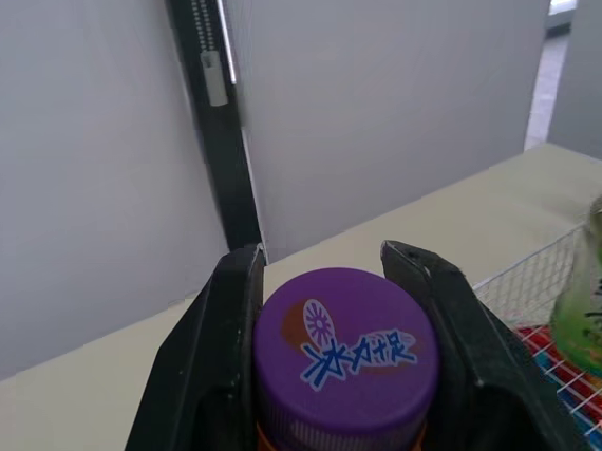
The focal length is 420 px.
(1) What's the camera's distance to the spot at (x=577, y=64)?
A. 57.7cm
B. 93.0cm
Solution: B
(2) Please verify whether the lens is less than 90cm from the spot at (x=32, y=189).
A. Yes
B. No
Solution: A
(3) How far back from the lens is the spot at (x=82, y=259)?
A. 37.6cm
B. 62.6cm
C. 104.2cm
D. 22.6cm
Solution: B
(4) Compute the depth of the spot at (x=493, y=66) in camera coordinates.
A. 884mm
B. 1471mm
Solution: A
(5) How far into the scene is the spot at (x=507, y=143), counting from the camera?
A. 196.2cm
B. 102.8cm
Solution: B
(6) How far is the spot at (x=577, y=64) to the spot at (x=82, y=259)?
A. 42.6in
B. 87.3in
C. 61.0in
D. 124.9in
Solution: A
